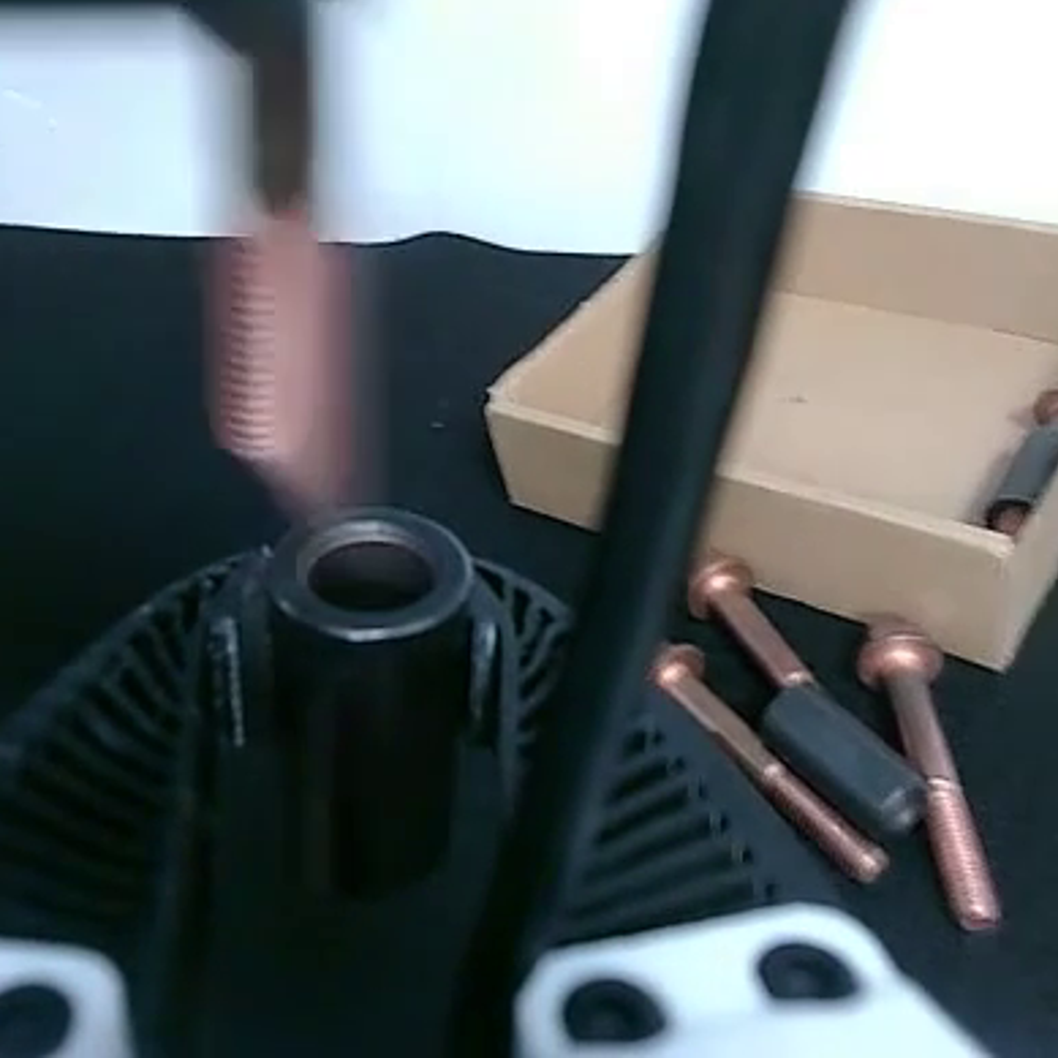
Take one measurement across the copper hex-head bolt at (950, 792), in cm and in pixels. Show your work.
True size ≈ 7.0 cm
Edges: (882, 619), (1000, 918)
Size in the image = √((1000 - 882)² + (918 - 619)²) = 321 px
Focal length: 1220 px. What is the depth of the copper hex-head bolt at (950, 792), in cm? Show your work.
Depth = focal length · true size / size in the image = 1220 · 7.0 / 321 = 26.6 cm
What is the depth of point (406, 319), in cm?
48.7
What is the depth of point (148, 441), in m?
0.43
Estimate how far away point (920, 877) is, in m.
0.25
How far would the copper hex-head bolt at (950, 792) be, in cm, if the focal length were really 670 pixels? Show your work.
Depth = focal length · true size / size in the image = 670 · 7.0 / 321 = 14.6 cm
